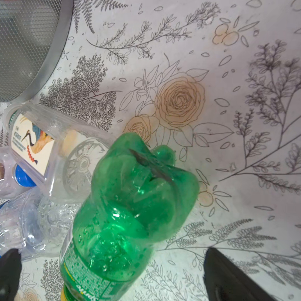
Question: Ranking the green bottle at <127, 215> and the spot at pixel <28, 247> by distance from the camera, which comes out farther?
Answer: The spot at pixel <28, 247>

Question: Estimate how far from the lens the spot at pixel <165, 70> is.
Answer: 16.6 centimetres

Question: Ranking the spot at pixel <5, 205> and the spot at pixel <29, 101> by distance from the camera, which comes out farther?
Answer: The spot at pixel <29, 101>

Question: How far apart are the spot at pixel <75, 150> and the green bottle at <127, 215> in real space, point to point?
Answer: 5.8 centimetres

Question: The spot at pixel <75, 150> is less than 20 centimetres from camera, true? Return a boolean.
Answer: True

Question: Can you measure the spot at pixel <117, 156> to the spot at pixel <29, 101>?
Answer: 21.7 centimetres

